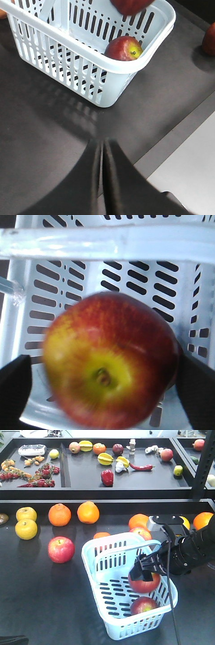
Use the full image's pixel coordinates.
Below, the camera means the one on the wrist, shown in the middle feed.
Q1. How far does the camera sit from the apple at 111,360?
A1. The depth is 11 centimetres.

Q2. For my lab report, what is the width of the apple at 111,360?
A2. Somewhere near 7 centimetres.

